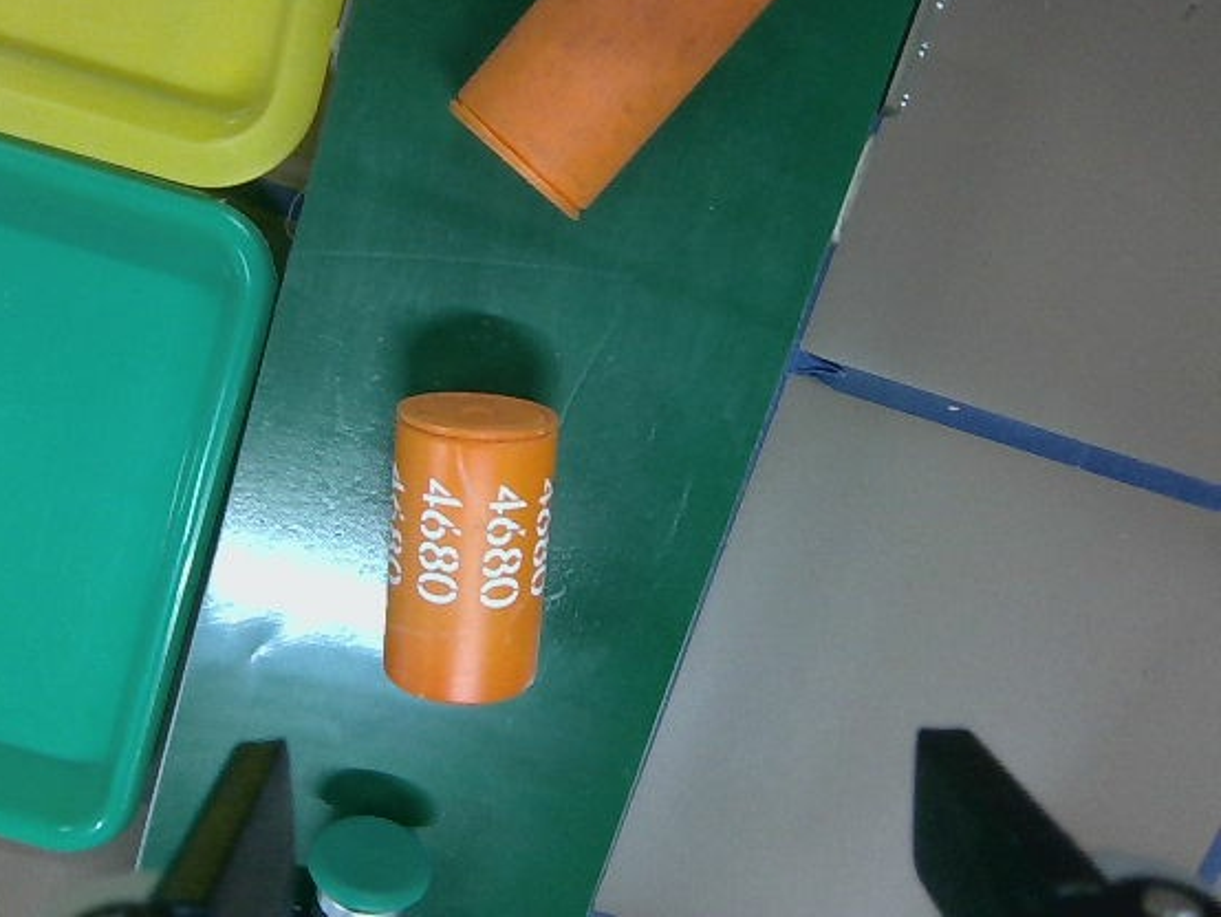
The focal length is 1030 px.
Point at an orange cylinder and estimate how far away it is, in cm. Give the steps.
Location: (474, 455)
Edge pixels: (454, 702), (480, 393)
Apparent size = √((480 − 454)² + (702 − 393)²) = 310 px
Actual size ≈ 8.6 cm
Depth = focal length × actual size / apparent size = 1030 × 8.6 / 310 = 28.6 cm
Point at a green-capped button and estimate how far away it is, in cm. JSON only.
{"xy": [371, 862], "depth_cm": 32.7}
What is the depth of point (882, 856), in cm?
41.7
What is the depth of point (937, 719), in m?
0.41
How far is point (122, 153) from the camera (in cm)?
32.8
